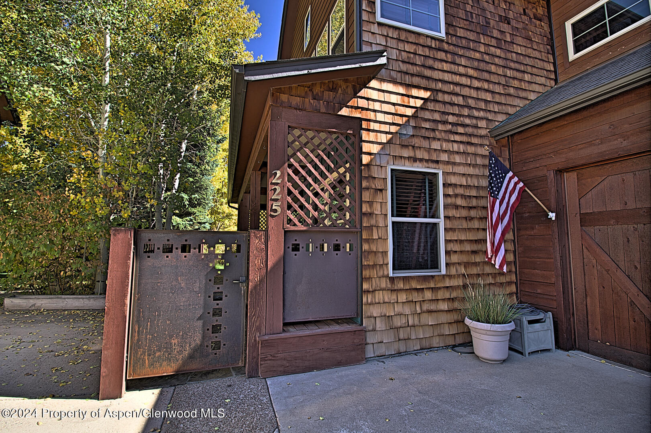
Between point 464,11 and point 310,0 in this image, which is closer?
point 464,11

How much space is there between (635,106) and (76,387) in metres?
6.19

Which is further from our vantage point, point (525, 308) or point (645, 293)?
point (525, 308)

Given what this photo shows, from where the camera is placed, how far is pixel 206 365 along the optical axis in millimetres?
3090

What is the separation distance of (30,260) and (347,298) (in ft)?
24.2

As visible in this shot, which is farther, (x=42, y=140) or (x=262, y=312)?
(x=42, y=140)

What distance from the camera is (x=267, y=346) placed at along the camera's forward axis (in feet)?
10.1

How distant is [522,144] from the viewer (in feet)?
14.7

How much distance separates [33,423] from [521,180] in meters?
5.81

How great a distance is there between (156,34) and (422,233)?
34.5 feet

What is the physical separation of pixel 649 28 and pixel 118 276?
6.76 meters

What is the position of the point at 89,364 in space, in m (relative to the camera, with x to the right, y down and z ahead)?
(-2.65, 1.67, 3.51)

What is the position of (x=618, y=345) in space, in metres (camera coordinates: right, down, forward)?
(3.15, 1.39, 3.36)

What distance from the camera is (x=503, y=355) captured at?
3404 millimetres

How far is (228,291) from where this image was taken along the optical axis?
3.23 meters

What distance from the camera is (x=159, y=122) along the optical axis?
9.68 m

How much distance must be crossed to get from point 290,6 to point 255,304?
7847mm

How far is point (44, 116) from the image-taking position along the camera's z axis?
7.75 m

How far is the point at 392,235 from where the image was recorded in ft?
12.8

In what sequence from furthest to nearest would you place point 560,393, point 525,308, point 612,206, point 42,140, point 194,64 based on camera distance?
point 194,64 > point 42,140 > point 525,308 > point 612,206 > point 560,393

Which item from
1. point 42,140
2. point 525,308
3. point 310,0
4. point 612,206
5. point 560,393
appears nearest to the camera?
point 560,393

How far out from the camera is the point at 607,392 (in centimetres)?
272

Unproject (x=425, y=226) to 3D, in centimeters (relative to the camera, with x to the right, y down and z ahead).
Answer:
(131, 13, 409)
